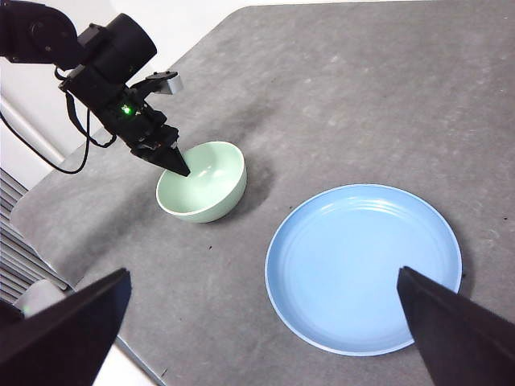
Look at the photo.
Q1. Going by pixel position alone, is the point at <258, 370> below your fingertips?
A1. Yes.

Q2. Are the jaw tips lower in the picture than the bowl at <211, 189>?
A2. Yes.

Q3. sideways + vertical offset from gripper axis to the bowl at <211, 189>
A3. It's 8.2 centimetres left and 12.7 centimetres down.

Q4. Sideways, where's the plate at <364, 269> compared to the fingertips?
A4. About 10.8 centimetres right, I think.

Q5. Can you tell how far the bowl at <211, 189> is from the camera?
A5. 56.1 centimetres or so.

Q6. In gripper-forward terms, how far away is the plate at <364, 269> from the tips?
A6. 23.3 centimetres along the approach axis.

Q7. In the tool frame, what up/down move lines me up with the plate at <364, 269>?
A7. It's 14.9 centimetres down.

